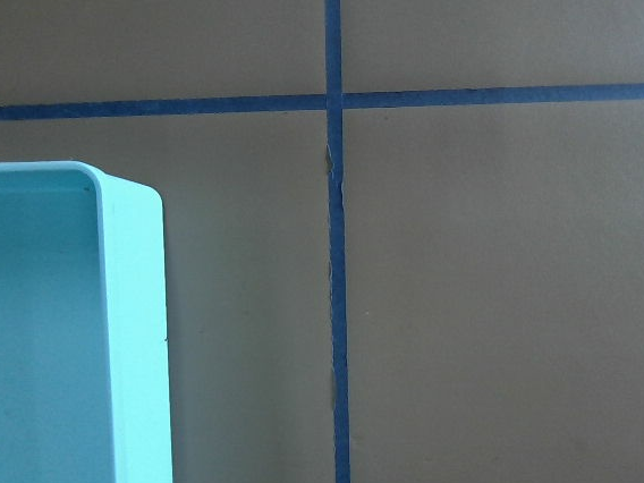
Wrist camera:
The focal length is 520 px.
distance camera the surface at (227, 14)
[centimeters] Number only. 34.8
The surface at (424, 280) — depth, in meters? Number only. 0.355
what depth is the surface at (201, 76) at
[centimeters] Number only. 35.2
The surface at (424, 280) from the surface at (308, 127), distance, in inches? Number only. 5.1
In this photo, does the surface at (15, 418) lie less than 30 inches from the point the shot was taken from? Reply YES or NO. YES
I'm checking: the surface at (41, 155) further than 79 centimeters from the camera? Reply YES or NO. NO
